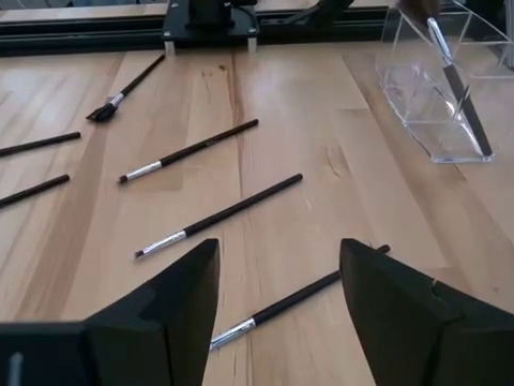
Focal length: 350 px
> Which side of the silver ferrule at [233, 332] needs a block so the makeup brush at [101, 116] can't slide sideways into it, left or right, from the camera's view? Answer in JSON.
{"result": "left"}
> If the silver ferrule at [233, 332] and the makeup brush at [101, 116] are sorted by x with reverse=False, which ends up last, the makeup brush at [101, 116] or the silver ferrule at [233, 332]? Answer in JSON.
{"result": "the silver ferrule"}
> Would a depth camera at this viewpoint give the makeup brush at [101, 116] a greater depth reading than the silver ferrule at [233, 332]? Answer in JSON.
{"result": "yes"}
